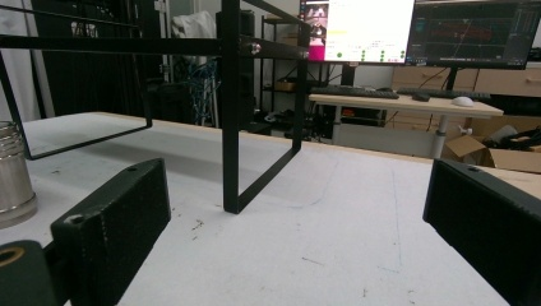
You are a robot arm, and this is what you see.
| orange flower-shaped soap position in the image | Can't see any orange flower-shaped soap |
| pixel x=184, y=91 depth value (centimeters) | 215 |
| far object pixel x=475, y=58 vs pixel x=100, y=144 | pixel x=475, y=58 |
